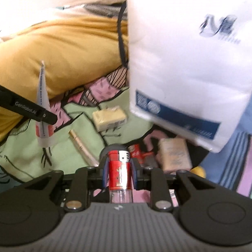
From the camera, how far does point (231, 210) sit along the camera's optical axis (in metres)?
0.044

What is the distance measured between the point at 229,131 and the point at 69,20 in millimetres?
611

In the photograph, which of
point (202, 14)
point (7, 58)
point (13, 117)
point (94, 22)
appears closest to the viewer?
point (202, 14)

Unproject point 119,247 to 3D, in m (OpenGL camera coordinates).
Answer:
(-0.001, -0.037, -0.035)

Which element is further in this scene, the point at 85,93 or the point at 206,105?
the point at 85,93

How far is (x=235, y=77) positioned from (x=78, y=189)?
0.248 meters

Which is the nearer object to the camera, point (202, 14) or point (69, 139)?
point (202, 14)

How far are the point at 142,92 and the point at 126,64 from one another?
16.7 centimetres

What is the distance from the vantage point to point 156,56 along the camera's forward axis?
0.786ft

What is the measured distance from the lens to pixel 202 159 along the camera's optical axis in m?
0.290

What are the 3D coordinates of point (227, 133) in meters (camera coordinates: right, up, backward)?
(0.204, -0.015, -0.256)

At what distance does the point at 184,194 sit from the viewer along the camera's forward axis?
0.230 feet

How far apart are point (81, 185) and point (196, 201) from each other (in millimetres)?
56

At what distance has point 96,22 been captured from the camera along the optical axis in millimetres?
489

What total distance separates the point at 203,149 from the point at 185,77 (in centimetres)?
17.1

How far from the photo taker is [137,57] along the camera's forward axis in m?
0.280

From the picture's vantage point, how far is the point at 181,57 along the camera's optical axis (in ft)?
0.684

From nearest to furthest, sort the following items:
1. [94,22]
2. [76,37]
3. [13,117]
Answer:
[13,117], [76,37], [94,22]

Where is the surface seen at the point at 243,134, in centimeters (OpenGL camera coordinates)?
(31.8, -2.5, -32.1)

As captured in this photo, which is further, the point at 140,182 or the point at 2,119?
the point at 2,119

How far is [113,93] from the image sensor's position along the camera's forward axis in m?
0.479

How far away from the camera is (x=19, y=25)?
15.26 inches

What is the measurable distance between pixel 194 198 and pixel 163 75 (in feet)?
0.768
